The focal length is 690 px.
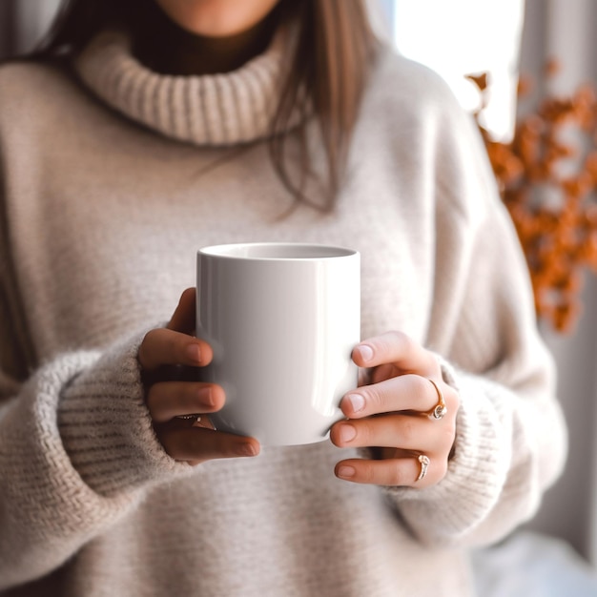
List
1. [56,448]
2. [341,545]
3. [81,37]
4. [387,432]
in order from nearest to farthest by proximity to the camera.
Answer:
[387,432] < [56,448] < [341,545] < [81,37]

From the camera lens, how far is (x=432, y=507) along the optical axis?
2.45 ft

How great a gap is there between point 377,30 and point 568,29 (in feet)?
1.66

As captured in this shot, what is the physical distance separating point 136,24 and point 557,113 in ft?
2.55

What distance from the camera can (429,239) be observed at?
91cm

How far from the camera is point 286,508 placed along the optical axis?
812 millimetres

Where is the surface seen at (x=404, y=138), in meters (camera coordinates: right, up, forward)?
(0.14, 0.22, 0.93)

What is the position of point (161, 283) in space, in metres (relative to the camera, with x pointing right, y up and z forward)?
(-0.16, 0.02, 0.82)

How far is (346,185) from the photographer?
0.90 metres

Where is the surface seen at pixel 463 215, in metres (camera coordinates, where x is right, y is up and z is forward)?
(0.22, 0.11, 0.91)

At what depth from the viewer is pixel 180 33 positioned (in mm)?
971

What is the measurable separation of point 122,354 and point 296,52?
54 centimetres

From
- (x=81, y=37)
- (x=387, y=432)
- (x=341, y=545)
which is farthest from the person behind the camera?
(x=81, y=37)

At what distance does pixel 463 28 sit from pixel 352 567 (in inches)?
46.7

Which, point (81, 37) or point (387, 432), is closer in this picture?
point (387, 432)

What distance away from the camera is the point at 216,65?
0.97 metres

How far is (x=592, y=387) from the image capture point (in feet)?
4.91

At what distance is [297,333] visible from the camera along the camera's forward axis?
482mm

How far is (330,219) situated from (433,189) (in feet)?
0.53

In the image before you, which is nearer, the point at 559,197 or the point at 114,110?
the point at 114,110

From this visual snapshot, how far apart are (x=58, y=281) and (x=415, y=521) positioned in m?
0.53

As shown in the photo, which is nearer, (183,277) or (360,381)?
(360,381)

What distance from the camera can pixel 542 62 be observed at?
1.47m
